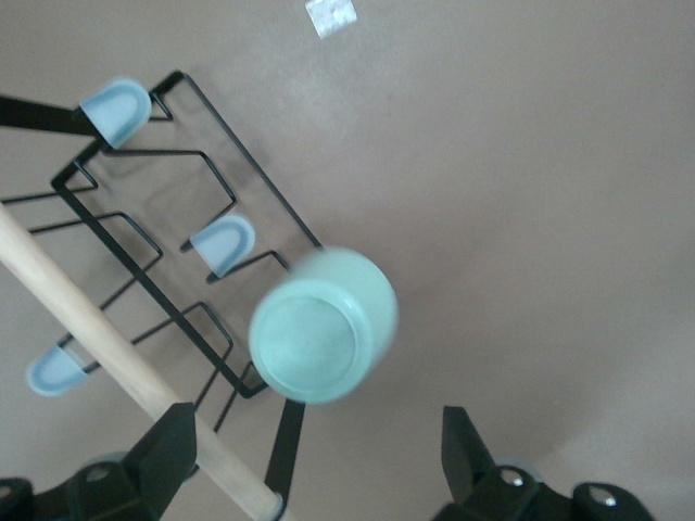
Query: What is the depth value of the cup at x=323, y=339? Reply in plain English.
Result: In this image, the depth of the cup at x=323, y=339 is roughly 20.1cm.
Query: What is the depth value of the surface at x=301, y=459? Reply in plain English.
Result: In this image, the depth of the surface at x=301, y=459 is roughly 37.7cm.
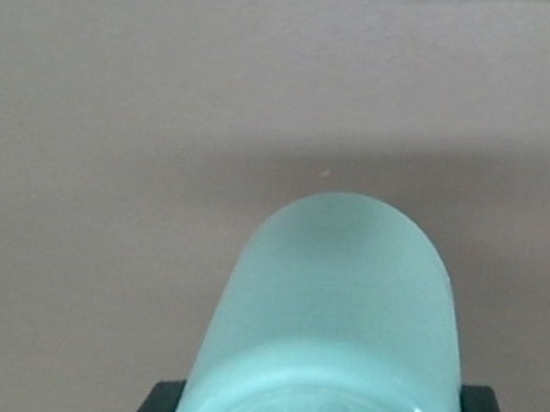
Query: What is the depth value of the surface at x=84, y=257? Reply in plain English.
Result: In this image, the depth of the surface at x=84, y=257 is roughly 36.1cm.
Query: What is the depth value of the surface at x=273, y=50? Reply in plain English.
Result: In this image, the depth of the surface at x=273, y=50 is roughly 32.1cm.
